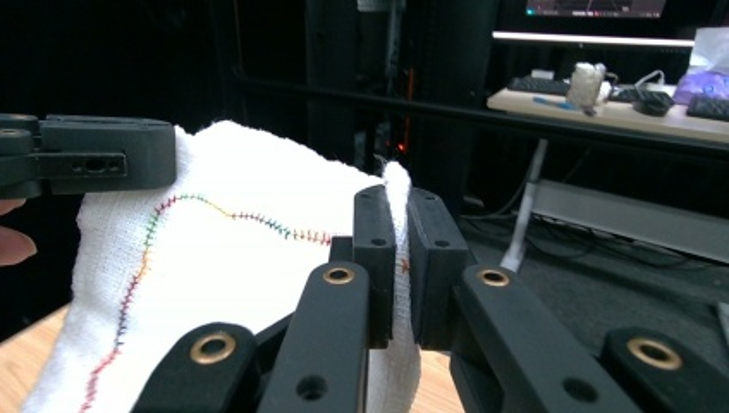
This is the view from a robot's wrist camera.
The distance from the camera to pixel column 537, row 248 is one hundred seventy-two centimetres.
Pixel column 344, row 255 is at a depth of eight centimetres.
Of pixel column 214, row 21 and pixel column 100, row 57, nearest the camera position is pixel column 100, row 57.
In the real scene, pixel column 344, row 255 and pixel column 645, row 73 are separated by one hundred fifty-one centimetres, point to point.
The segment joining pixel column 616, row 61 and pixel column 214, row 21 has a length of one hundred thirty-two centimetres.
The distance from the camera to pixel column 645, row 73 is one hundred twenty centimetres.
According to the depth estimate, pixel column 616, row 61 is one hundred twenty-three centimetres from the camera.
